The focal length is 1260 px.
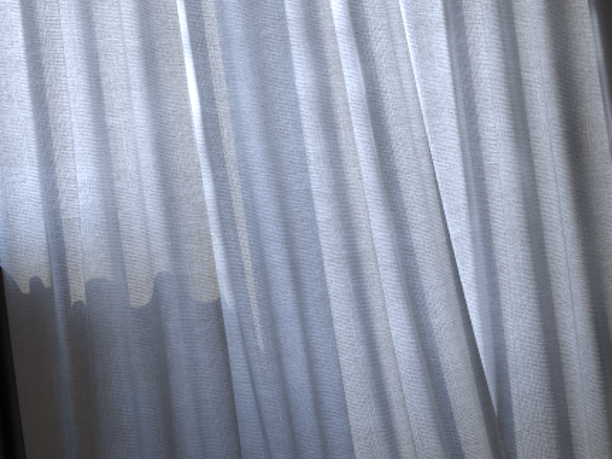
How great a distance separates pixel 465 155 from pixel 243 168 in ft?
1.66

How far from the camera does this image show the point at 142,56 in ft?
8.01

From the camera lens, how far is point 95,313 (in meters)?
2.42

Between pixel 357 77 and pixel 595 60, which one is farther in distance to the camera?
pixel 595 60

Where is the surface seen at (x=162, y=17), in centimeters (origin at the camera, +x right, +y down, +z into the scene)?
(-28, -41, 241)

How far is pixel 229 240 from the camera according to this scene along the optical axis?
246 centimetres

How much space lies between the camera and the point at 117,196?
238 centimetres

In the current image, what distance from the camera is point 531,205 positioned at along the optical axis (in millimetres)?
2746

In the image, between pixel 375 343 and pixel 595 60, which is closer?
pixel 375 343

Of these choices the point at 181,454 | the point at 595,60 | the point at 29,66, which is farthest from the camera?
the point at 595,60

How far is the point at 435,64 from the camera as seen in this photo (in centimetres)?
268

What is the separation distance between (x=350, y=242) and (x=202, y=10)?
547 mm

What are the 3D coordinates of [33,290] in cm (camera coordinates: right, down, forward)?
(-52, 12, 237)

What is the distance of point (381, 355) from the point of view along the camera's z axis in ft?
8.36

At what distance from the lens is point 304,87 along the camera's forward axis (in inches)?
100

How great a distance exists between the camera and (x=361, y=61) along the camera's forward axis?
2.55 meters

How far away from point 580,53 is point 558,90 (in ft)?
0.30

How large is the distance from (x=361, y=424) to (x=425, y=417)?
153 mm

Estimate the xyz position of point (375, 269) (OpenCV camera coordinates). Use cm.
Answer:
(14, 8, 255)

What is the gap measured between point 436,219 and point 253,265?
42cm

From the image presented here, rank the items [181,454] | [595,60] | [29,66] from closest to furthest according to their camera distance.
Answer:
[29,66] < [181,454] < [595,60]

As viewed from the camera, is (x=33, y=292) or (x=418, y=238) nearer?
(x=33, y=292)

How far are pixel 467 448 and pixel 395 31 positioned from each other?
0.86 meters
